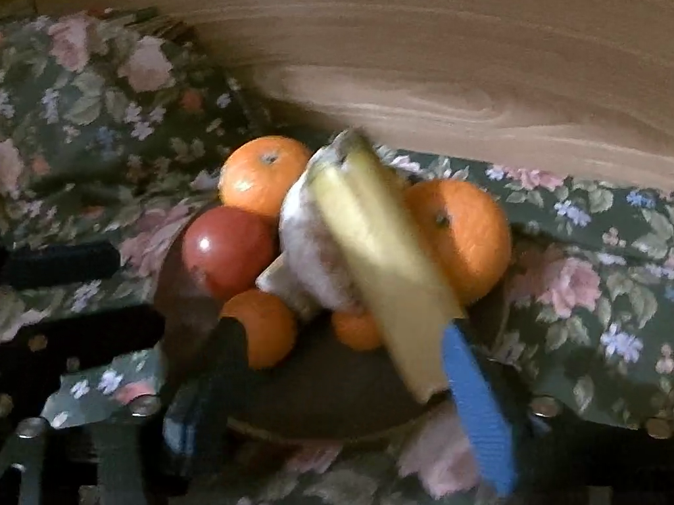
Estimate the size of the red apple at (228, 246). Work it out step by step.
True size ≈ 4.6 cm
Endpoints: (200, 283), (253, 214)
Size in pixels = √((253 − 200)² + (283 − 214)²) = 87 px
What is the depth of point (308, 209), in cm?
18.4
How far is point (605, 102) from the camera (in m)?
0.250
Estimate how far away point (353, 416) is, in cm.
16.5
